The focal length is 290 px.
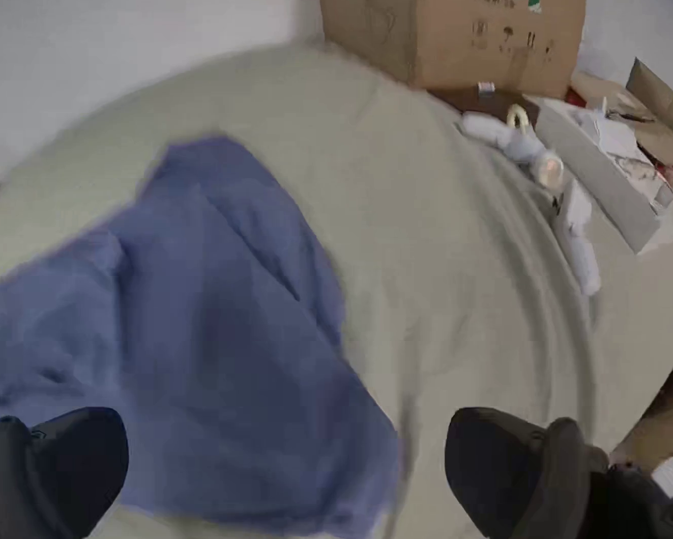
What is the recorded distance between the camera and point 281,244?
257mm

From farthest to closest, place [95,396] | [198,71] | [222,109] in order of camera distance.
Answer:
[198,71], [222,109], [95,396]

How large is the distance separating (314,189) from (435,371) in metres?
0.222

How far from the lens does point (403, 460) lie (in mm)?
169

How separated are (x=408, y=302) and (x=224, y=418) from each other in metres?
0.171

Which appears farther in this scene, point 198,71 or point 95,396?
point 198,71

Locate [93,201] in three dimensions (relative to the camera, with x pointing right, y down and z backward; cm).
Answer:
(-38.6, -11.5, -34.3)

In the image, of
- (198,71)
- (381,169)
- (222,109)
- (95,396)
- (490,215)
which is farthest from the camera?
(198,71)

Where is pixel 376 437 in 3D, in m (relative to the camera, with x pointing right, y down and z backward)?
(0.031, 0.112, -0.174)

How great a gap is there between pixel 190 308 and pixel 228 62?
0.835m

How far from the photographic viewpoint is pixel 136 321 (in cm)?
21.7

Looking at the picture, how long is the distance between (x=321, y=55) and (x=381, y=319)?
28.71 inches

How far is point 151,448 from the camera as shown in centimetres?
16.4

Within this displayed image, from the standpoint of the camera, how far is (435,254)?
263 millimetres

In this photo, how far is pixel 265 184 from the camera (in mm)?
303

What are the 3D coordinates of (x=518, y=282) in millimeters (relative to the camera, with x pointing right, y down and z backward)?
(174, 11, -243)

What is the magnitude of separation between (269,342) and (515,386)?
0.200 metres

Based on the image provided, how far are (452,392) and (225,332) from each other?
0.603 ft

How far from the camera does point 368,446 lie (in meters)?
0.170

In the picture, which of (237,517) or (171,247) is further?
(171,247)

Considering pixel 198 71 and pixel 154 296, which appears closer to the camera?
pixel 154 296

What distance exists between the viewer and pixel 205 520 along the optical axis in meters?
0.139

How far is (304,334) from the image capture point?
0.217 meters
